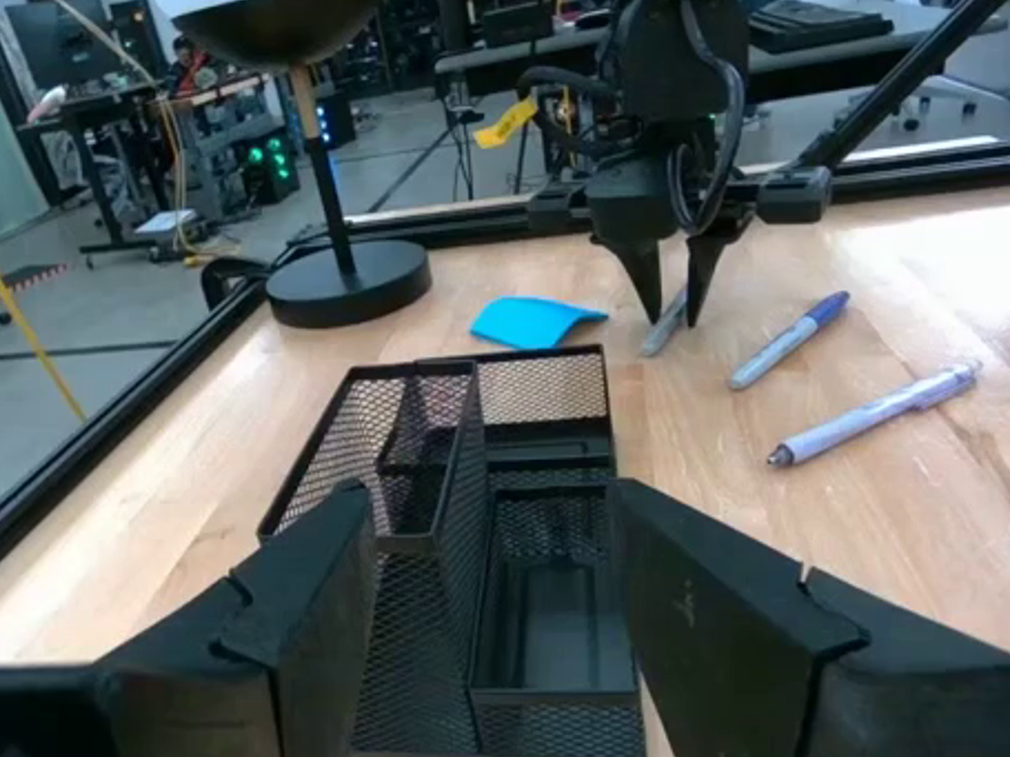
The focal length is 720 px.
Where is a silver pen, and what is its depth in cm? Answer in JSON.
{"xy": [924, 394], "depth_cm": 36.9}
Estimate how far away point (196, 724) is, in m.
0.044
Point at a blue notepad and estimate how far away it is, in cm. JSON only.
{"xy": [524, 323], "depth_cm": 54.2}
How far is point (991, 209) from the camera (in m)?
0.589
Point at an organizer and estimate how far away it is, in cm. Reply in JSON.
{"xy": [409, 440], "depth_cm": 31.8}
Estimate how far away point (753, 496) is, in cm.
33.8
